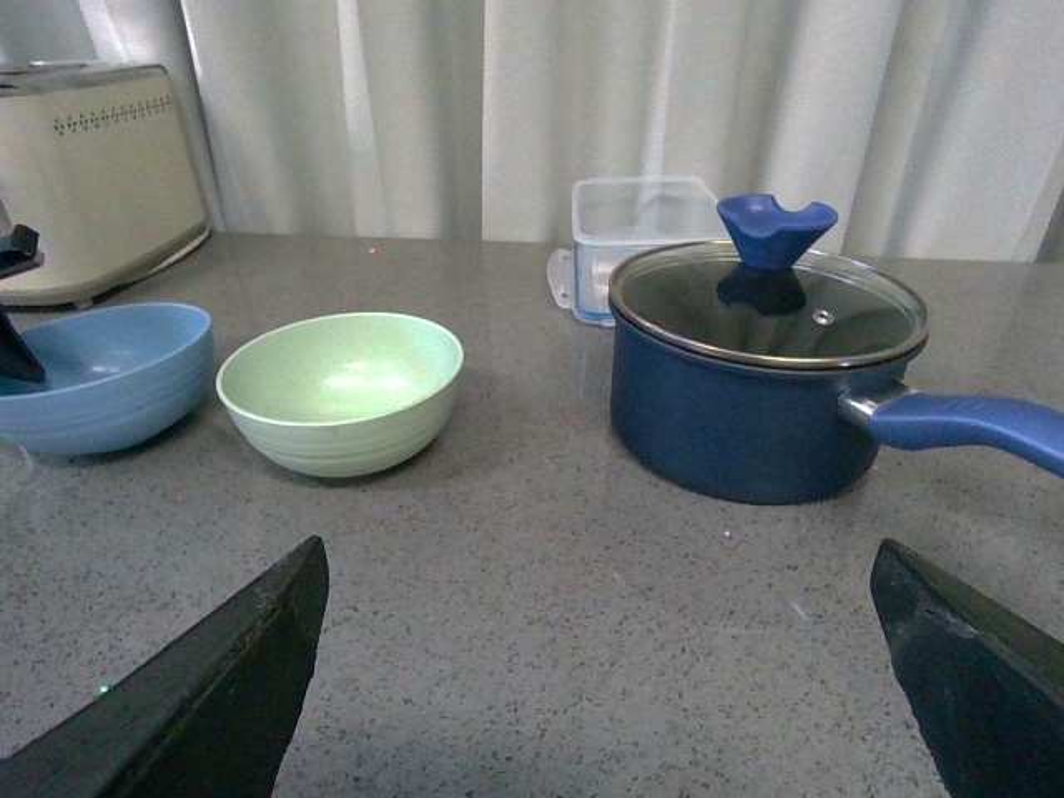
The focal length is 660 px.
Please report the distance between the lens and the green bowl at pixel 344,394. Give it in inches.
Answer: 16.8 in.
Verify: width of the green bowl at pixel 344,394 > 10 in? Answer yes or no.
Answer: No.
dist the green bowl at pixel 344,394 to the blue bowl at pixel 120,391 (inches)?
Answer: 4.9 in.
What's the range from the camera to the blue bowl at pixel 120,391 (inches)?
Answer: 13.5 in.
